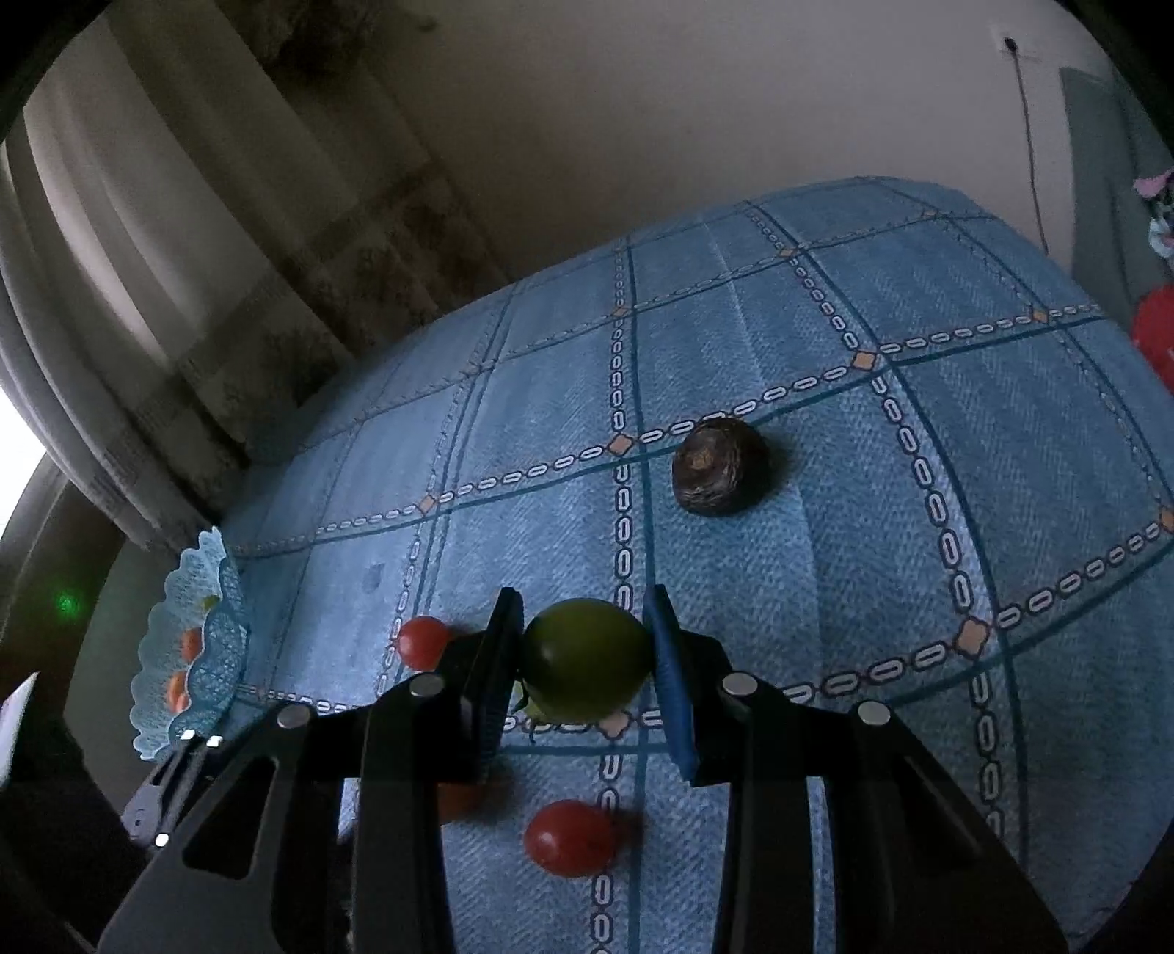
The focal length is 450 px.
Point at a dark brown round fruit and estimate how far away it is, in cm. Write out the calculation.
Location: (723, 461)
Edge pixels: (720, 418), (720, 514)
Size in pixels = 514 - 418 = 96 px
Actual size: about 3.7 cm
Depth = focal length * actual size / size in pixels = 450 * 3.7 / 96 = 17.3 cm
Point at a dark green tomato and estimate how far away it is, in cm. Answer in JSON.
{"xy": [585, 650], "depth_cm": 9.9}
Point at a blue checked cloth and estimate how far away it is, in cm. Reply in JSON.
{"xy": [960, 548], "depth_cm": 11.4}
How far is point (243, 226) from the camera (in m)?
0.432
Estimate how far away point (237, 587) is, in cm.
25.7
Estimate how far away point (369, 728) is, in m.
0.063
